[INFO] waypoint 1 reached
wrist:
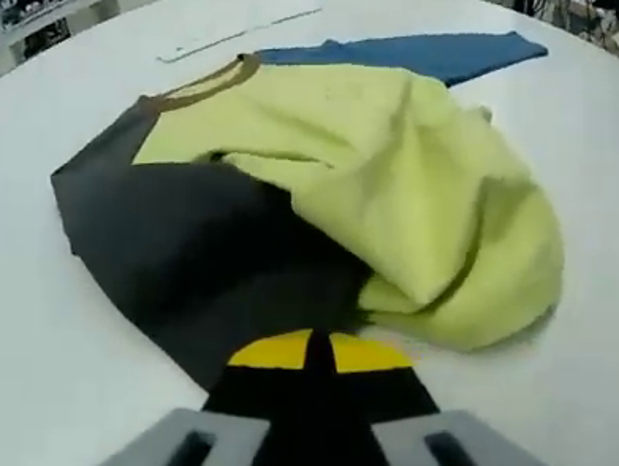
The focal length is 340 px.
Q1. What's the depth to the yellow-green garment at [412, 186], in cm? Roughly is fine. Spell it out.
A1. fifteen centimetres

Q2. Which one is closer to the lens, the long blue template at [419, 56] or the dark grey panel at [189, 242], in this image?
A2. the dark grey panel

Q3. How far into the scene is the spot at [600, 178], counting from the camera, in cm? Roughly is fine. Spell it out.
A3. nineteen centimetres

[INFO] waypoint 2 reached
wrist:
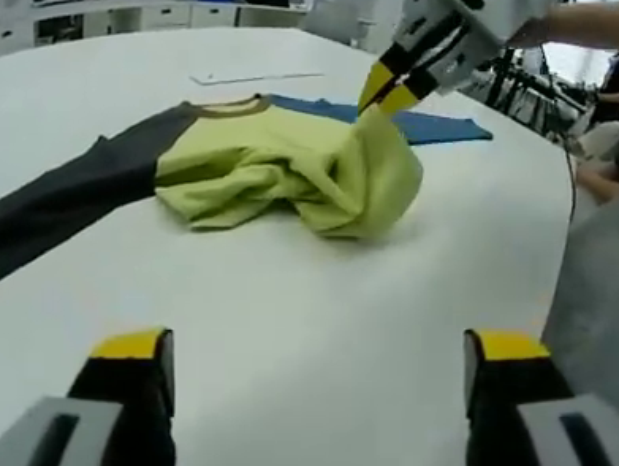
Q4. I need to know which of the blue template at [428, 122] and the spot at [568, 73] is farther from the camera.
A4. the spot at [568, 73]

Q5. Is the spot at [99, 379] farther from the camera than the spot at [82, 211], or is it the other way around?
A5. the spot at [82, 211]

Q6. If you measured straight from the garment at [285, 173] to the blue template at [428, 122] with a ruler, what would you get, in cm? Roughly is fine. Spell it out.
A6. thirty-eight centimetres

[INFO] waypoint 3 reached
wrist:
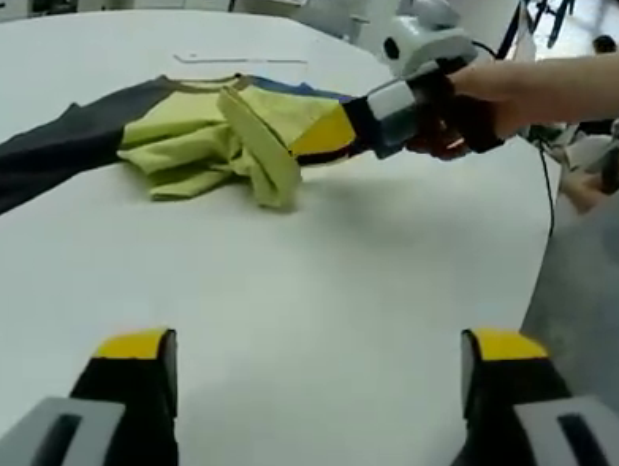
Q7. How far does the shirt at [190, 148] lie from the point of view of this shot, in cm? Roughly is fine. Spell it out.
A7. twenty-four centimetres

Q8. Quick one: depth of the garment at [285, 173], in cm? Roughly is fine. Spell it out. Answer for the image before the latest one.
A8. twenty-seven centimetres

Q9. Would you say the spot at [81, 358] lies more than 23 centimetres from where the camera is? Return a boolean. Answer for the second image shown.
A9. false

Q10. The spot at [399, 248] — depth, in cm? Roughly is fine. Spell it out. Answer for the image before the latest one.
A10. twenty-eight centimetres

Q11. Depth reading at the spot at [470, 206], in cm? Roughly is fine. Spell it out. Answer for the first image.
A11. fourteen centimetres

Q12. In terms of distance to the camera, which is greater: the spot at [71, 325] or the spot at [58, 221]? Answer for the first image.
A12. the spot at [58, 221]

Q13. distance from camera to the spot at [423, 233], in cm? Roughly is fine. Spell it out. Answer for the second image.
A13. thirty centimetres

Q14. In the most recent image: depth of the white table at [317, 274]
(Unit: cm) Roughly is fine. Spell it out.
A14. twenty-two centimetres

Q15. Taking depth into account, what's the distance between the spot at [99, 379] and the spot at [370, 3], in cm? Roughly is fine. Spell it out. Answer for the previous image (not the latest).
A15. four hundred fifty-nine centimetres

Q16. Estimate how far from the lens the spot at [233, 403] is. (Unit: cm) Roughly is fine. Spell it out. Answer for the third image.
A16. fourteen centimetres

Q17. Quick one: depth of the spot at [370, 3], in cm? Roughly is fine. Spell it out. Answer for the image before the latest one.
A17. three hundred forty-nine centimetres

